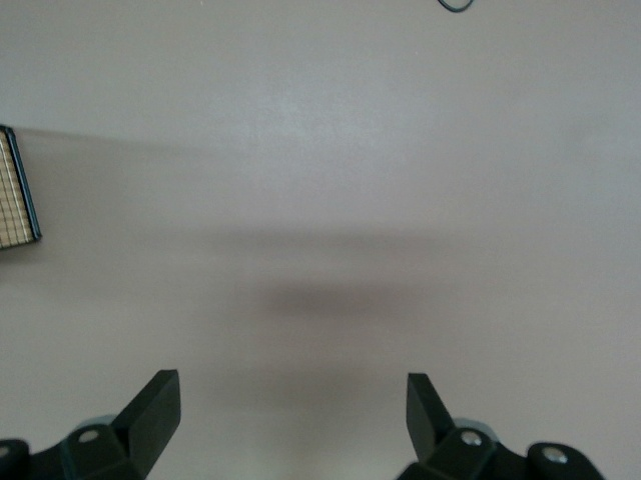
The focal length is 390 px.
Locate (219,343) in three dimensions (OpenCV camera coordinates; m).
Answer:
(-0.153, 0.152, 0.574)

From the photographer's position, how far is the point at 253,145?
20.57 inches

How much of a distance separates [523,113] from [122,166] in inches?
21.56

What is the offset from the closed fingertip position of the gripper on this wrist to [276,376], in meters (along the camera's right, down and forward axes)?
(-0.059, 0.145, 0.421)

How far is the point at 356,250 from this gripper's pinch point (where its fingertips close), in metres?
0.39

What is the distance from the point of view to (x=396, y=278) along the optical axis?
21.96 inches

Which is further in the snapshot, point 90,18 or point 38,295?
point 38,295

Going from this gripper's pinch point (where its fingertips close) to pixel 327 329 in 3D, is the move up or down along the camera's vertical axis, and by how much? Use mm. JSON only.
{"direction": "down", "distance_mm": 70}

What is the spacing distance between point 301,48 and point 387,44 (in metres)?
0.11

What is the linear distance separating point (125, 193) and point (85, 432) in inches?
18.70

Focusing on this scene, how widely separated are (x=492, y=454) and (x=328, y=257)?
45.5 cm

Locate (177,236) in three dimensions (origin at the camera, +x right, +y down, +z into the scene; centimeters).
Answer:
(-20.4, -0.7, 54.5)

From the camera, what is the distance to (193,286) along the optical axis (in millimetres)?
558

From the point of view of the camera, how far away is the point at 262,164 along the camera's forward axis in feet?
1.73

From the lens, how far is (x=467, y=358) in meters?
0.58

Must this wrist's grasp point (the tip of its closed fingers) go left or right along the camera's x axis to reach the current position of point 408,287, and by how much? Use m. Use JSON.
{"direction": "right", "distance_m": 0.134}

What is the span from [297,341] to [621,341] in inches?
19.16

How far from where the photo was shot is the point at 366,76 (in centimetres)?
50.7

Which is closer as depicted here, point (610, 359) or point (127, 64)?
point (127, 64)

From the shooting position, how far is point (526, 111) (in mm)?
517

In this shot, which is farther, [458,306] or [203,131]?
[458,306]

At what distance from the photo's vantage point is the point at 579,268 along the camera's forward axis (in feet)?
1.83

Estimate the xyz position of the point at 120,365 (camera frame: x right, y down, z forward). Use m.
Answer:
(-0.305, 0.187, 0.581)

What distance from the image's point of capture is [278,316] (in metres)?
0.57

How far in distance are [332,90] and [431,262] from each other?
27.4 cm
